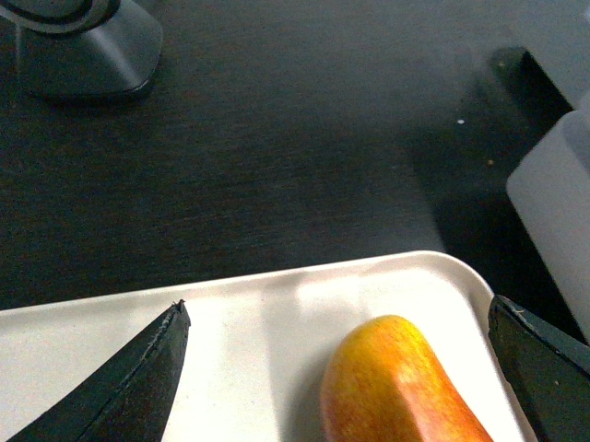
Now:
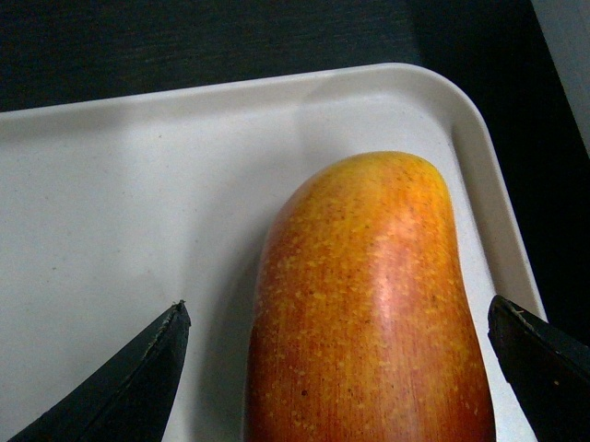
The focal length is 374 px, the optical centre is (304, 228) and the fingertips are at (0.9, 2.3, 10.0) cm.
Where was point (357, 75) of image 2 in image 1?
[394, 259]
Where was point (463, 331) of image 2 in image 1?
[472, 429]
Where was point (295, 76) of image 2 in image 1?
[345, 263]
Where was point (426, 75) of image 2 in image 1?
[444, 258]
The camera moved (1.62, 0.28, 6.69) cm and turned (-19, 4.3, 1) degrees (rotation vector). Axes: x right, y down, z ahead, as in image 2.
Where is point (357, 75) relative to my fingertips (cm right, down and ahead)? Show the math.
Same point in image 1: (394, 259)
Lens distortion: small
Without the rotation = (394, 259) rotated by (19, -4.3, -1) degrees = (366, 132)
Shift in y = 132 - 75 = 57 px
Pixels from centre = 132 - 228 = -96 px
Depth = (focal length × move down - pixels from centre × move ahead) / shift = (374 × 0.28 - (-96) × 6.69) / 57 = (104.72 - (-642.24)) / 57 = 746.96 / 57 = 13.1 cm
Right of the camera = (x - centre x) × depth / focal length = (357 - 304) × 13.1 / 374 = 1.9 cm
Down from the camera = (y - centre y) × depth / focal length = (75 - 228) × 13.1 / 374 = -5.4 cm
Offset = (right, down, depth) - fingertips = (1.9, -5.4, 13.1) - (0.9, 2.3, 10.0) = (1.0, -7.7, 3.1) cm
Is that point where the fingertips would close? no
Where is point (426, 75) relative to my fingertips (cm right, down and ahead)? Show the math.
Same point in image 1: (444, 258)
Lens distortion: small
Without the rotation = (444, 258) rotated by (19, -4.3, -1) degrees = (416, 130)
Shift in y = 130 - 75 = 55 px
Pixels from centre = 130 - 228 = -98 px
Depth = (focal length × move down - pixels from centre × move ahead) / shift = (374 × 0.28 - (-98) × 6.69) / 55 = (104.72 - (-655.62)) / 55 = 760.34 / 55 = 13.8 cm
Right of the camera = (x - centre x) × depth / focal length = (426 - 304) × 13.8 / 374 = 4.5 cm
Down from the camera = (y - centre y) × depth / focal length = (75 - 228) × 13.8 / 374 = -5.6 cm
Offset = (right, down, depth) - fingertips = (4.5, -5.6, 13.8) - (0.9, 2.3, 10.0) = (3.6, -7.9, 3.8) cm
Is that point where the fingertips would close? no
